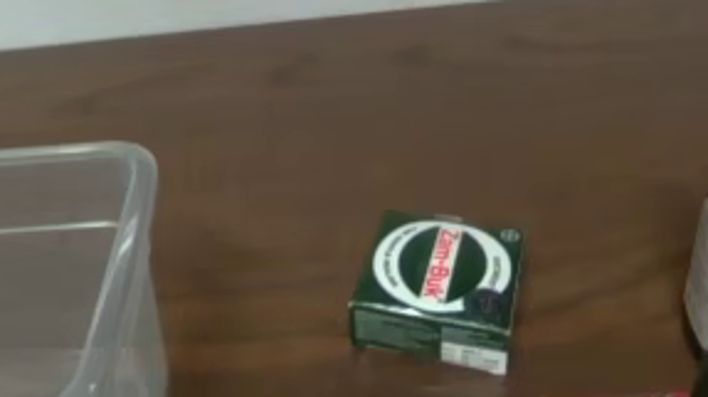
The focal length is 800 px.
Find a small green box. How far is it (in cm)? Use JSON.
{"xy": [440, 277], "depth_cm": 32.2}
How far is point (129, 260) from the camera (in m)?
0.241
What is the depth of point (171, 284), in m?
0.367
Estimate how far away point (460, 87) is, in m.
0.499
